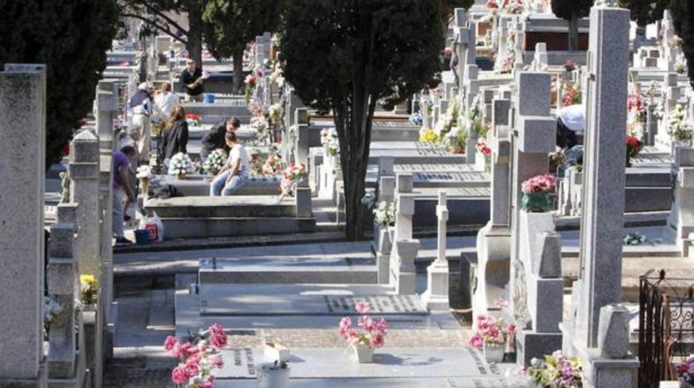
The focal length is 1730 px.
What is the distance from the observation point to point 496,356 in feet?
44.8

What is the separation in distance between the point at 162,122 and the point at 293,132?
13.0 feet

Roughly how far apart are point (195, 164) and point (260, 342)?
33.4ft

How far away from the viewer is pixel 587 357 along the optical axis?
1091 cm

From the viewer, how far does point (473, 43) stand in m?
31.9

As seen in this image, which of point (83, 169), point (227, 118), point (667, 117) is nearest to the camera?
point (83, 169)

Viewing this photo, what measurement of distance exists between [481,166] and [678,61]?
68.7 ft

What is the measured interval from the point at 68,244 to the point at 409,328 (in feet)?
15.2

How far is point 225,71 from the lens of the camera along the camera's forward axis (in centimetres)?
4872

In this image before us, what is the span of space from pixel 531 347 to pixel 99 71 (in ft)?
23.3

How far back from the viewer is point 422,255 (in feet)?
61.5

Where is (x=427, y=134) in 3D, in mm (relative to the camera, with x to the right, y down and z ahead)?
(1324, -978, 28328)

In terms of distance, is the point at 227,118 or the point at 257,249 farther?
the point at 227,118

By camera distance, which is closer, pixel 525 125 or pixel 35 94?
pixel 35 94

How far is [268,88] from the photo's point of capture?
1172 inches

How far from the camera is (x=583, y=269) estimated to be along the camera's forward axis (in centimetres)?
1203

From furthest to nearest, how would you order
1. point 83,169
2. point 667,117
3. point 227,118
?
1. point 227,118
2. point 667,117
3. point 83,169

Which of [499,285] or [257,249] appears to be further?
[257,249]

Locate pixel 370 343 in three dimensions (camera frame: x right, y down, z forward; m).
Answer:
(0.18, 1.16, 13.41)

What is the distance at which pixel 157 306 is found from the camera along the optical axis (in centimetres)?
1669

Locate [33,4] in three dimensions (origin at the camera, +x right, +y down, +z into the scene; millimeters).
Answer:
(-3135, -1897, 17297)

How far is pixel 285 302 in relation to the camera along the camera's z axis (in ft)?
53.2

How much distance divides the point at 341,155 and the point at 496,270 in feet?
18.1
